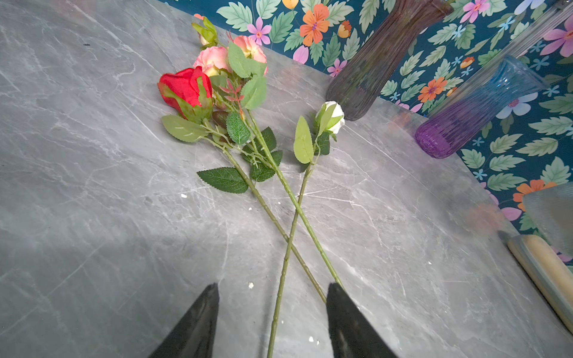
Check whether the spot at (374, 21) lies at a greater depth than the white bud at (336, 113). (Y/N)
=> Y
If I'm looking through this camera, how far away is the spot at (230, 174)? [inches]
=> Its depth is about 9.1in.
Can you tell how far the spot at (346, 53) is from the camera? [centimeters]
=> Looks like 55.5cm.
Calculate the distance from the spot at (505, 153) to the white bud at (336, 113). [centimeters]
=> Roughly 65.1cm in a straight line.
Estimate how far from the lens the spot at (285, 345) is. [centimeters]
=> Roughly 17.0cm from the viewpoint.
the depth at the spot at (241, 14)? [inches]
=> The spot at (241, 14) sits about 17.8in away.
